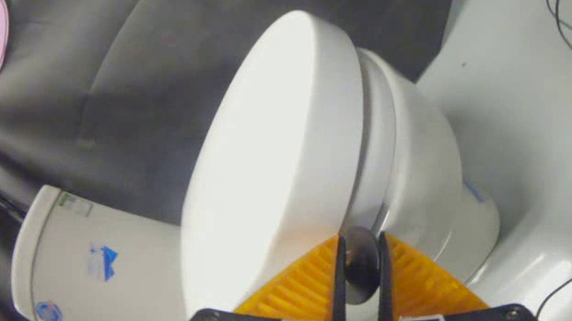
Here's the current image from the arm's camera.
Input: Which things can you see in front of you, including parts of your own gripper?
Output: I can see a white toilet with its lid and tank, blue marks or stickers, a dark sheet, thin dark cables and my orange gripper fingers.
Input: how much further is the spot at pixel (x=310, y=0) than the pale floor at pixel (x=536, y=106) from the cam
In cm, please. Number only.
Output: 18.2
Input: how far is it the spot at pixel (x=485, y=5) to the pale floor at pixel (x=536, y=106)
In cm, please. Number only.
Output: 39.8
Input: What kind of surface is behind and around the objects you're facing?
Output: There is a dark, creased sheet on one side and a smooth, pale grey surface on the other.
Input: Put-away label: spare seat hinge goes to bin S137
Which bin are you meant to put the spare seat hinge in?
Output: The spare seat hinge goes in bin S137.
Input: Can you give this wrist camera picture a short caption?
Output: Orange gripper near a white toilet
